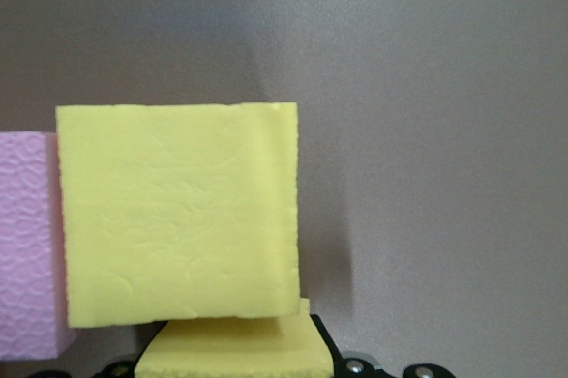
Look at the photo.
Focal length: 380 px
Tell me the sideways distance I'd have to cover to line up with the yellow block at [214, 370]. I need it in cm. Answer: Estimate: 0.4 centimetres left.
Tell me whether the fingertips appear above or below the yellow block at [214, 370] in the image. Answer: In the image, the fingertips are above the yellow block at [214, 370].
